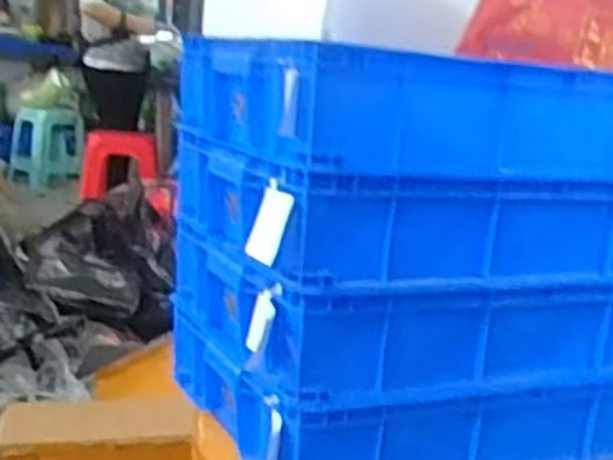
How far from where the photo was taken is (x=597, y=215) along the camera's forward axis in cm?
93.5

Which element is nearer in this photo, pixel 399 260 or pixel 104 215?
pixel 399 260

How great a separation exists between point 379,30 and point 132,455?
71.4cm

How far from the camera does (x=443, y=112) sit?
32.56 inches

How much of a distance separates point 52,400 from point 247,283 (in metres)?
0.706

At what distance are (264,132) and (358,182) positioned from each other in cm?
15.4

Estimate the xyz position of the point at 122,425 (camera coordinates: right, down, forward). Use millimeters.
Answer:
(-316, 337, 1582)

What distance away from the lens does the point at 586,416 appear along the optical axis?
98.7 centimetres

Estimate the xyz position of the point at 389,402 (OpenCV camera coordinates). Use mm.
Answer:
(81, 168, 881)

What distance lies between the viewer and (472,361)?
91.8cm

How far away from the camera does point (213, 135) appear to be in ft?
3.358

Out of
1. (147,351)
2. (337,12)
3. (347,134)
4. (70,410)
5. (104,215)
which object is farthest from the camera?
(104,215)

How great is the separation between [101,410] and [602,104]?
39.61 inches

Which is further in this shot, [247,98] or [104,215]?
[104,215]

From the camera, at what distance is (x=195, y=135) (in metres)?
1.051

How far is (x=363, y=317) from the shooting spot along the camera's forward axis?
850 mm

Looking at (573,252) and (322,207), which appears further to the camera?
(573,252)

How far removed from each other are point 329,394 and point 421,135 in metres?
0.253

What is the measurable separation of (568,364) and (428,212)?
26.0cm

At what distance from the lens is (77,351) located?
1.575 metres

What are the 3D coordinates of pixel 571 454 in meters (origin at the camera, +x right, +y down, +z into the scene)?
(0.294, 0.249, 0.989)

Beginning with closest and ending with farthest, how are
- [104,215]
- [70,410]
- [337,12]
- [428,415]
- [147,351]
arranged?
1. [428,415]
2. [337,12]
3. [70,410]
4. [147,351]
5. [104,215]

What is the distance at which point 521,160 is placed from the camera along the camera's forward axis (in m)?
0.878
